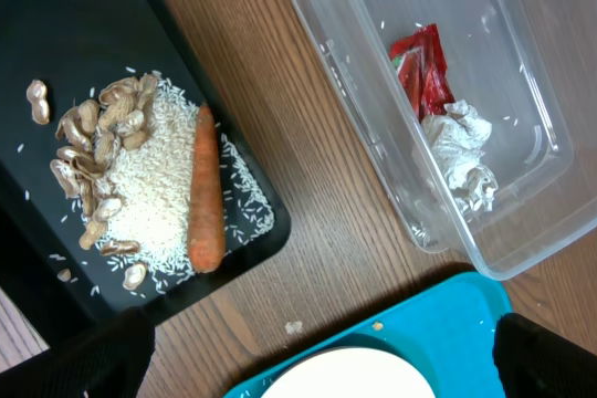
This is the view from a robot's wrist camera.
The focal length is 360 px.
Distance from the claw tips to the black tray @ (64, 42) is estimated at 28.5 centimeters.
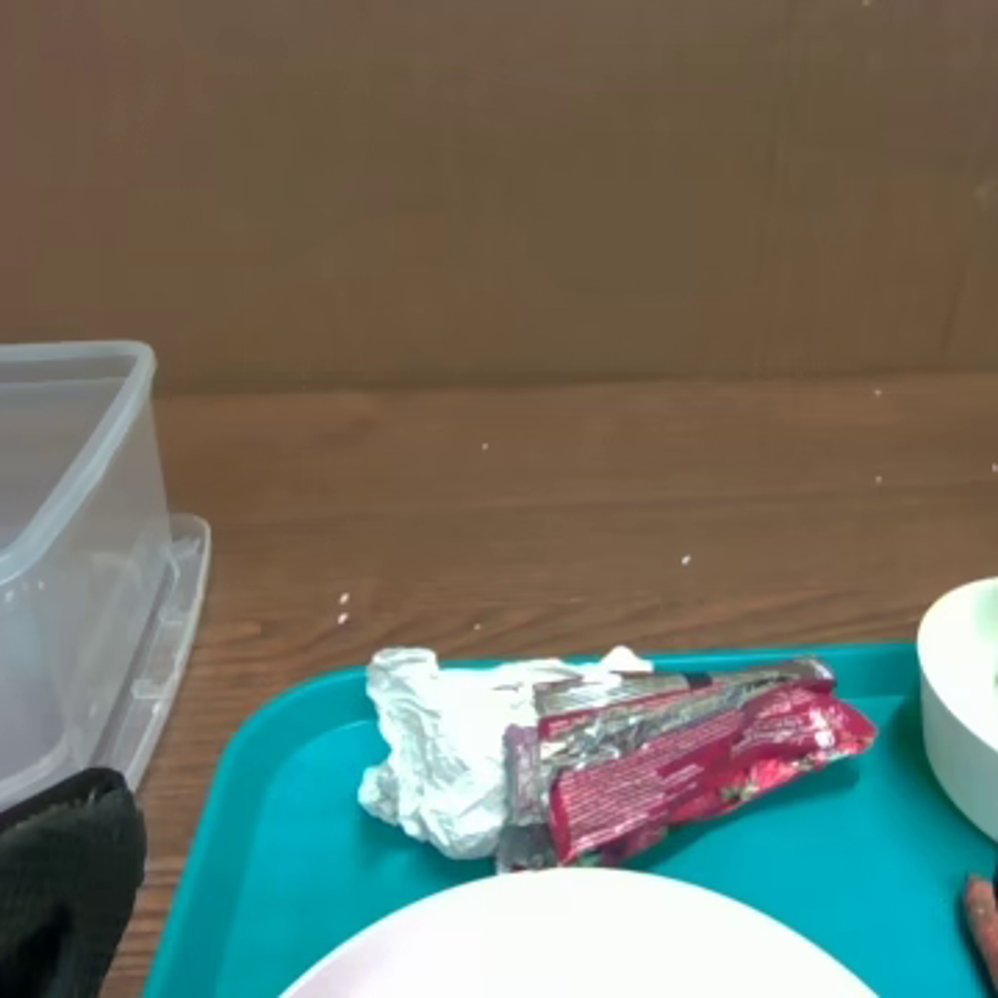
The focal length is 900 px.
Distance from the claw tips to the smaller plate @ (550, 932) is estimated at 16.7 centimeters.
